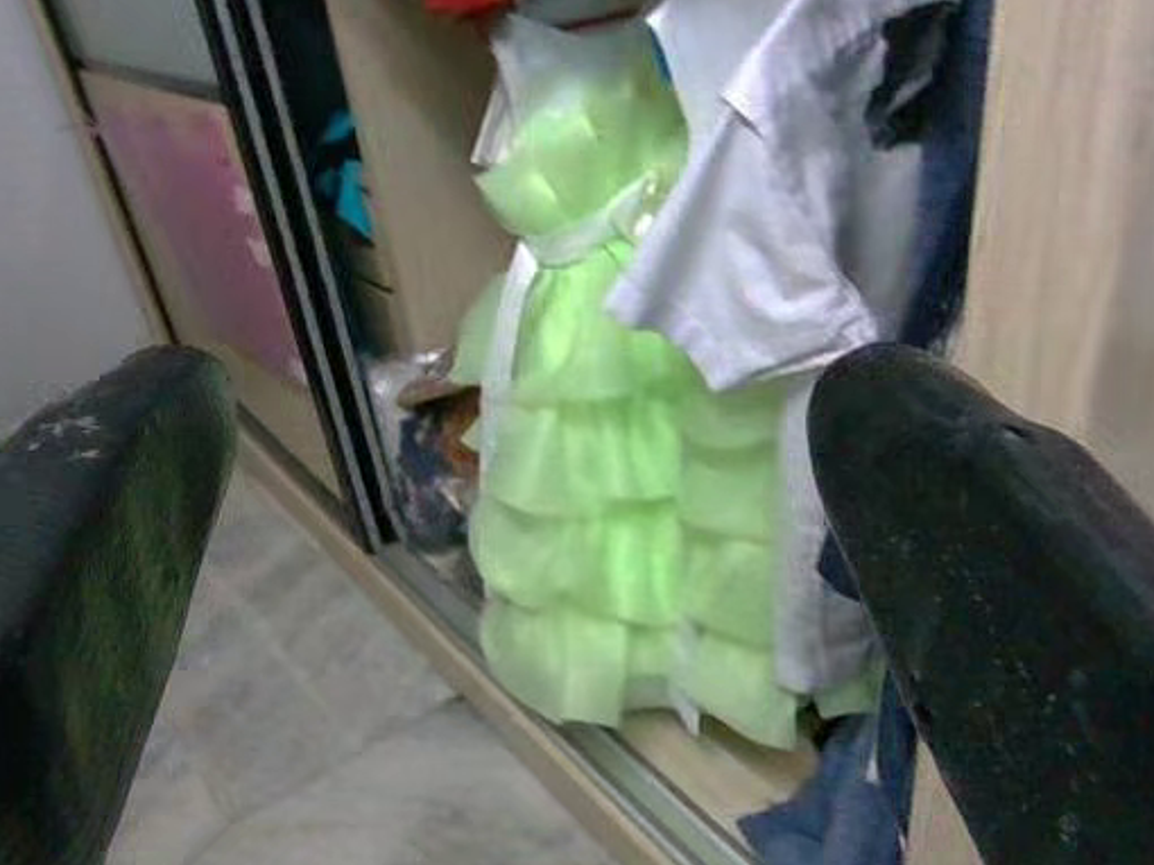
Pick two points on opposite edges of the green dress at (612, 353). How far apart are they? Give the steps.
True size ≈ 54.1 cm
Endpoints: (584, 82), (650, 706)
Apparent size = √((650 - 584)² + (706 - 82)²) = 627 px
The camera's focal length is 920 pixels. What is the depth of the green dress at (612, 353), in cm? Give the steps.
Depth = focal length × true size / apparent size = 920 × 54.1 / 627 = 79.4 cm
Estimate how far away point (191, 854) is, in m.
0.939
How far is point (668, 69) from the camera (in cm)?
67.0
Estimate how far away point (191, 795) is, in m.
1.002
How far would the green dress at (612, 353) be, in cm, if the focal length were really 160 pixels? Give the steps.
Depth = focal length × true size / apparent size = 160 × 54.1 / 627 = 13.8 cm
